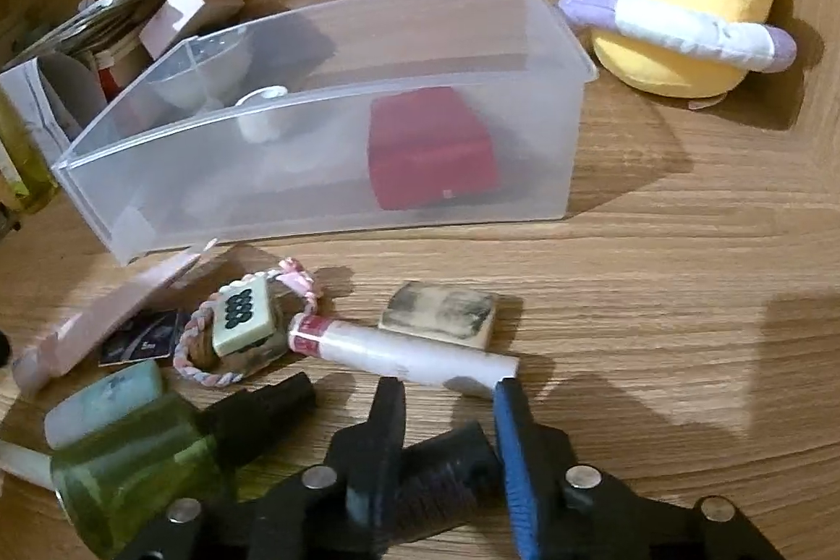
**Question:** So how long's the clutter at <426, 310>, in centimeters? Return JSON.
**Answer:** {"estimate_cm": 3.9}

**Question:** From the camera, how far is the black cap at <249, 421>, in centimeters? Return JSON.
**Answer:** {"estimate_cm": 12.9}

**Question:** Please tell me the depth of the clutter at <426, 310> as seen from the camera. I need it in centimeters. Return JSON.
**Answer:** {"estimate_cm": 16.0}

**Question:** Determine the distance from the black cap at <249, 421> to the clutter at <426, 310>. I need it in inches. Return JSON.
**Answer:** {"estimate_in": 2.9}

